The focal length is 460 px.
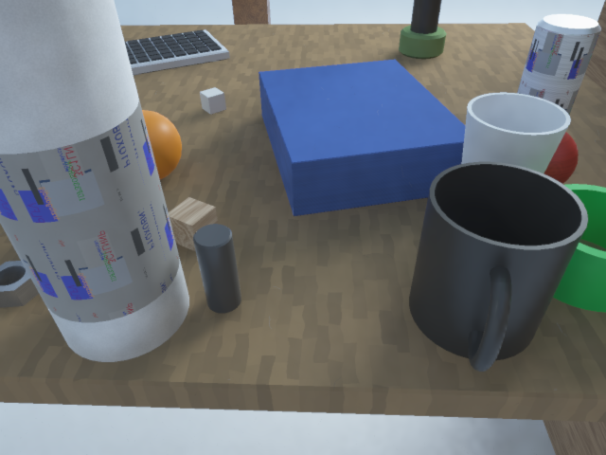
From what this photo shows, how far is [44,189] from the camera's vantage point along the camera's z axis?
0.21 meters

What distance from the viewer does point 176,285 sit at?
1.007 ft

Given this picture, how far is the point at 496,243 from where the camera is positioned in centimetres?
23.9

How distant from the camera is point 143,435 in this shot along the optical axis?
1.05m

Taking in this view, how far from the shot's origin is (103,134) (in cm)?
21.6

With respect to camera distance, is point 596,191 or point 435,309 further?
point 596,191

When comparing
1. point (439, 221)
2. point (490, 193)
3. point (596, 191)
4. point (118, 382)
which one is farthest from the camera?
point (596, 191)

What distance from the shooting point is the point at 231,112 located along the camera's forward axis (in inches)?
23.17

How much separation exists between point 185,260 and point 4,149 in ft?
0.61

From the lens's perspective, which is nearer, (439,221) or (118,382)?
(439,221)

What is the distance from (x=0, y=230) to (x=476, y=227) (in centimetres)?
40.3

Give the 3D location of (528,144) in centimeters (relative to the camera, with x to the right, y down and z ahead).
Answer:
(16.1, -5.9, 32.6)

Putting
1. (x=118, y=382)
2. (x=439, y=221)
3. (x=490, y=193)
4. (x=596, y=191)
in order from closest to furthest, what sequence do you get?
(x=439, y=221) < (x=118, y=382) < (x=490, y=193) < (x=596, y=191)

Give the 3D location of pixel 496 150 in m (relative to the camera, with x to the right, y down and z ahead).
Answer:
(0.143, -0.057, 0.338)

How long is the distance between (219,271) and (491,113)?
0.851ft

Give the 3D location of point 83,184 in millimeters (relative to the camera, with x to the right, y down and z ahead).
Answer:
(-105, -21, 220)

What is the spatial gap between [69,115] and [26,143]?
0.02 metres

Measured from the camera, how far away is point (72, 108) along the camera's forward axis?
20.0cm

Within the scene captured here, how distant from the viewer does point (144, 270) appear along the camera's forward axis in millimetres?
271

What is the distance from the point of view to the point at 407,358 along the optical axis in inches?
11.72

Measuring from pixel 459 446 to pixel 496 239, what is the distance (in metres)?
0.87

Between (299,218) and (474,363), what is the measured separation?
0.681 feet
